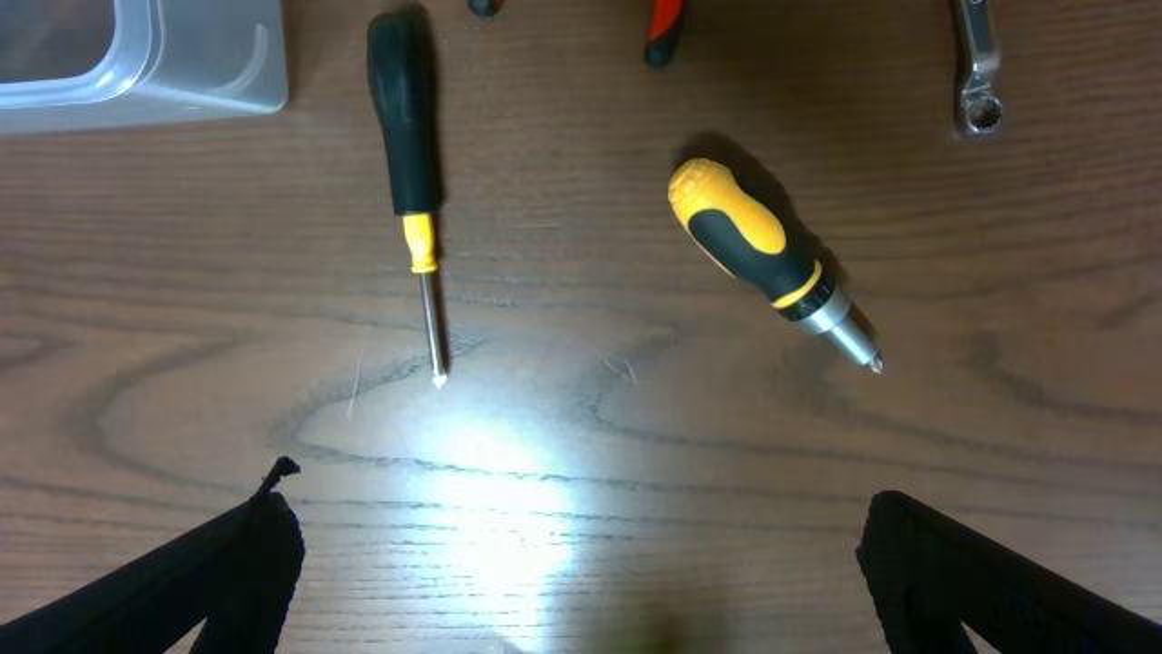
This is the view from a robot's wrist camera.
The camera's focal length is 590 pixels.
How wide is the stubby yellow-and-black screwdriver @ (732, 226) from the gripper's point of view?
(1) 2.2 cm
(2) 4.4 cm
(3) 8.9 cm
1

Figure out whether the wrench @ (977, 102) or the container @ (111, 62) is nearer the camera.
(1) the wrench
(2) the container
2

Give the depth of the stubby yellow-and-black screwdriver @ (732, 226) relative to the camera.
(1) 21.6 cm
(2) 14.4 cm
1

